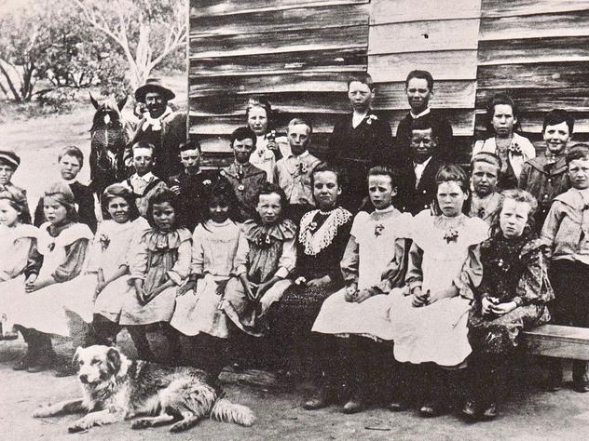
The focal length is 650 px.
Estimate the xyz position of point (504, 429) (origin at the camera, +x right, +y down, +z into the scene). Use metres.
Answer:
(1.14, 1.14, 3.54)

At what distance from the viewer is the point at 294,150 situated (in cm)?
431

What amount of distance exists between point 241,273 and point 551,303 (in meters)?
1.89

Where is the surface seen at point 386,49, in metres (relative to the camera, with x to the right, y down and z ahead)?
(0.58, -1.09, 4.15)

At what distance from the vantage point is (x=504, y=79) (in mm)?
3841

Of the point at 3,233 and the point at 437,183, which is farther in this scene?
the point at 3,233

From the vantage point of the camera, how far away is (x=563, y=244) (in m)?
3.57

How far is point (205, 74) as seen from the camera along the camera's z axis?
15.3 feet

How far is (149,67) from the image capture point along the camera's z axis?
475 centimetres

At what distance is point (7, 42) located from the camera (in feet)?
16.8

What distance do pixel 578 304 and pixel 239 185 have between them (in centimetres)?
221

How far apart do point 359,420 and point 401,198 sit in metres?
1.32

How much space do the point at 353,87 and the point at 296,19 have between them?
0.66 m

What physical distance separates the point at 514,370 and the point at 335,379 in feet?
3.38

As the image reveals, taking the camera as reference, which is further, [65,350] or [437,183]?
[65,350]

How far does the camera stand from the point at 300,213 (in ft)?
13.8

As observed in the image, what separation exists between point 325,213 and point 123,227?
1522mm

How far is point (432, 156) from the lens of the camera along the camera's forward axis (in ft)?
12.8

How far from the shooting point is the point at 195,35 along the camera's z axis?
184 inches

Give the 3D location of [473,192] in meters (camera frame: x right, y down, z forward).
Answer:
(1.03, -0.16, 3.74)
